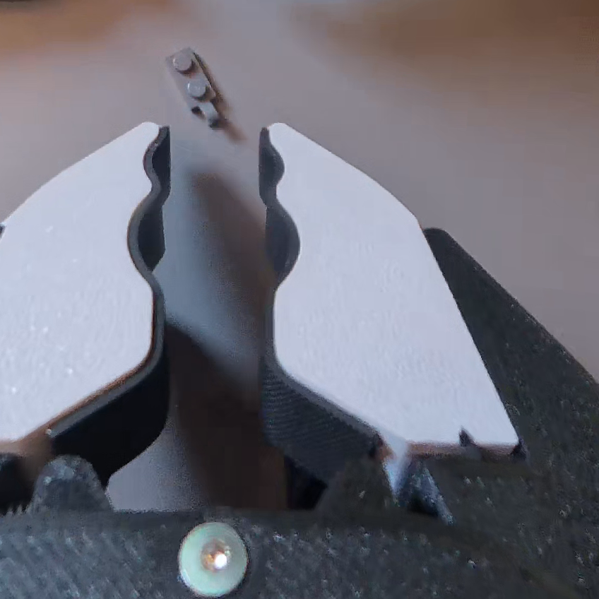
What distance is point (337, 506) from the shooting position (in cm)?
6.4

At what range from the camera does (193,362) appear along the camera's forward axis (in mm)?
153

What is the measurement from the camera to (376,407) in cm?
7.4

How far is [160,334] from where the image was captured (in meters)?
0.077

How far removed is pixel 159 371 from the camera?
0.076m
